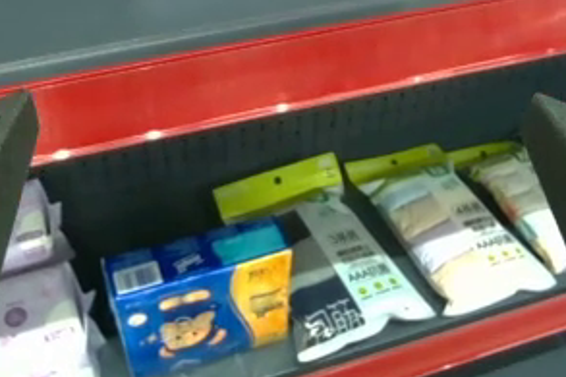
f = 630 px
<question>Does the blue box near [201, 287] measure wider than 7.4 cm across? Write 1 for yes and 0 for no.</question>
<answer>1</answer>
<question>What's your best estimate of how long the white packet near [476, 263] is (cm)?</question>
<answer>17.5 cm</answer>
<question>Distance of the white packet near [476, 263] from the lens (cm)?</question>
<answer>68.0 cm</answer>
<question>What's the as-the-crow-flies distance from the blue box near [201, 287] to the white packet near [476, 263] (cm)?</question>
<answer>32.1 cm</answer>
